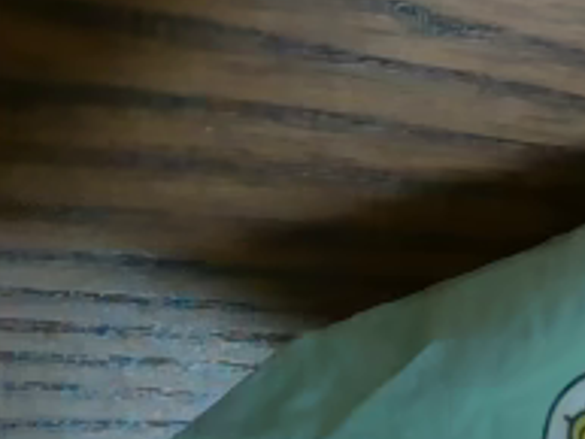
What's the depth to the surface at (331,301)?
Roughly 10.2 centimetres from the viewpoint.
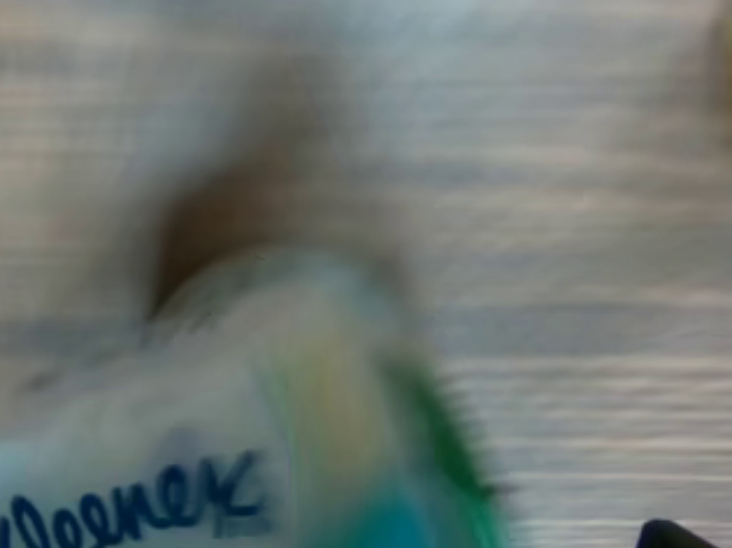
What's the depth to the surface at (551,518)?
Roughly 19.8 centimetres from the viewpoint.
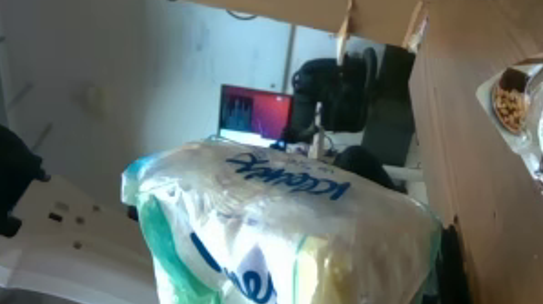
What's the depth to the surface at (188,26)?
Roughly 479.3 centimetres from the viewpoint.
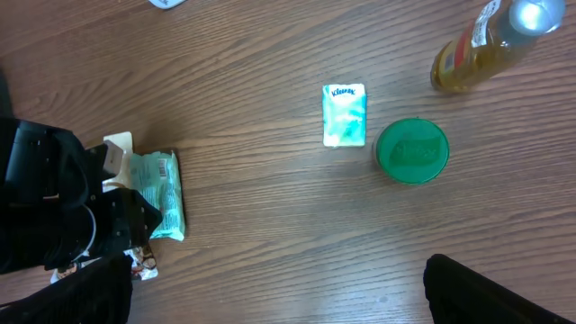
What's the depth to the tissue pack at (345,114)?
Roughly 35.0 centimetres from the viewpoint.
